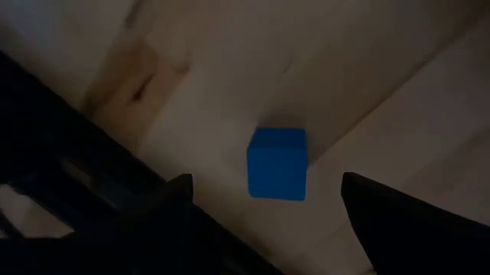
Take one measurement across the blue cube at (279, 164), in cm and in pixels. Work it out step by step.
Physical size ≈ 2.9 cm
Opposite edges: (247, 164), (308, 164)
Size in the image = 308 − 247 = 61 px
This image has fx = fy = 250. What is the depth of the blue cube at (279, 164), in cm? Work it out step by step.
Distance from the camera = focal length × physical size / size in the image = 250 × 2.9 / 61 = 11.9 cm
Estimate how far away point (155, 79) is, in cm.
14.4
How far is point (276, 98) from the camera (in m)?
0.136
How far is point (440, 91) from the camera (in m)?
0.120
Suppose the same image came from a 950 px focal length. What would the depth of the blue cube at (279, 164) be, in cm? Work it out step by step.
Distance from the camera = focal length × physical size / size in the image = 950 × 2.9 / 61 = 45.2 cm
